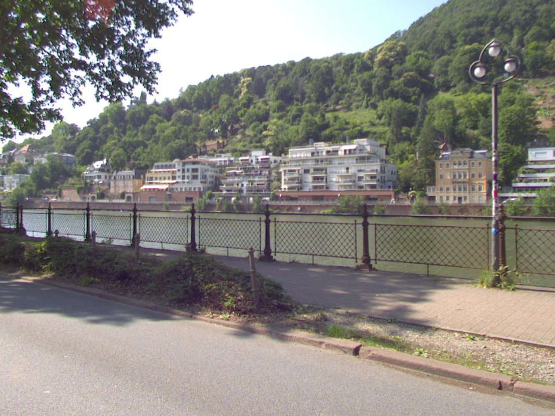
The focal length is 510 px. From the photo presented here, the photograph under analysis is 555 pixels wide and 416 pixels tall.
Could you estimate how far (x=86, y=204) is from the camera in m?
16.2

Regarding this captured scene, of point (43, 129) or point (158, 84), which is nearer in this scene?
point (158, 84)

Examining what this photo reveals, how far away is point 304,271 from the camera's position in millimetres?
10399

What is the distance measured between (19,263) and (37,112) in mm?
20682

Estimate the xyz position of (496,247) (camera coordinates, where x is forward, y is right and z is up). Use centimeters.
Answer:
(851, 346, -61)

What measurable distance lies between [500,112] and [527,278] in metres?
2.60

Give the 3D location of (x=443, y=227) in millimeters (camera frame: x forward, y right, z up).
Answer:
(9528, 2963, -330)

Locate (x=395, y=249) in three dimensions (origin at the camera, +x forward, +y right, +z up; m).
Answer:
(9.93, 2.20, -0.76)

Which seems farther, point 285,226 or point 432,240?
point 285,226

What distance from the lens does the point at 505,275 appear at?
844cm

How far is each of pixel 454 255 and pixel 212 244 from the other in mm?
6039

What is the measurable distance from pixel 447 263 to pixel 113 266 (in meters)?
5.96

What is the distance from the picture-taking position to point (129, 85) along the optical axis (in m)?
21.8

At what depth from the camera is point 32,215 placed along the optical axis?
18.6m

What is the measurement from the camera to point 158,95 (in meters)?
21.8

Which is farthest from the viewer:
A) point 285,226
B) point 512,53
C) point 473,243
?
point 285,226

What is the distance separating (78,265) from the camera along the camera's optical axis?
31.1 feet

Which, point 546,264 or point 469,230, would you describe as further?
point 469,230

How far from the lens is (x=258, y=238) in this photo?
11.9 metres

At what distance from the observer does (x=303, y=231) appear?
11192 millimetres

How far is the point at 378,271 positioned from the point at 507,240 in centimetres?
238

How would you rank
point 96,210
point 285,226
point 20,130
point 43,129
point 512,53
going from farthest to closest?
point 20,130, point 43,129, point 96,210, point 285,226, point 512,53

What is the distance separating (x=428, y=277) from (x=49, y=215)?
13.8 m
